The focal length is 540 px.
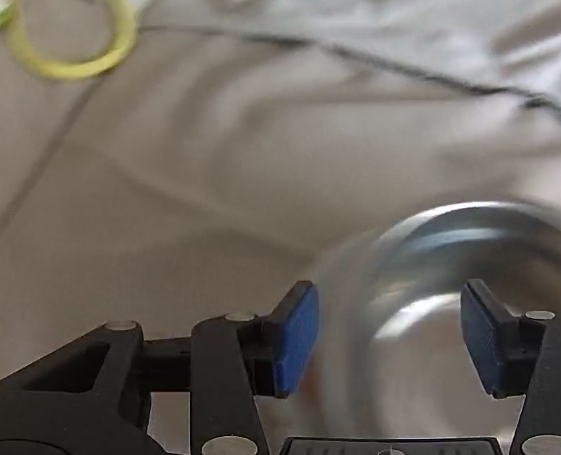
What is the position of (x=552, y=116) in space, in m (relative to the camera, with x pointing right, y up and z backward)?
(0.252, 0.101, -0.453)

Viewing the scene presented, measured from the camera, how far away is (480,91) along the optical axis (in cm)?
44.9

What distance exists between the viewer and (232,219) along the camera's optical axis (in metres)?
0.317

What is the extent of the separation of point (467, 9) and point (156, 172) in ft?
1.017

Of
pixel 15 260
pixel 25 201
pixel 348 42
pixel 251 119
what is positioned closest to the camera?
pixel 15 260

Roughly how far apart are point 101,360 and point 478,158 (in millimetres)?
353

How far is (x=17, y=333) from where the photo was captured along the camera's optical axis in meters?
0.254

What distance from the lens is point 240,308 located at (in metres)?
0.283

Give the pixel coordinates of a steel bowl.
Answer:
(504,263)

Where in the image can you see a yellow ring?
(75,31)

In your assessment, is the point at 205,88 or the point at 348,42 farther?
the point at 348,42

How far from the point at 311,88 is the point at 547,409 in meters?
0.364

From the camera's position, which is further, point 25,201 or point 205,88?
point 205,88

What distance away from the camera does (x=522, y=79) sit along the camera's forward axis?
0.452m

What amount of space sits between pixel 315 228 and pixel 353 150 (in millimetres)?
78

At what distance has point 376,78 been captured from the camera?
16.88 inches

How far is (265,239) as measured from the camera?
31.1cm

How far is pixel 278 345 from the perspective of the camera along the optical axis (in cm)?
10.3

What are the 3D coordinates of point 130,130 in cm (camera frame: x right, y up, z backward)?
(-10.2, 6.1, -35.0)
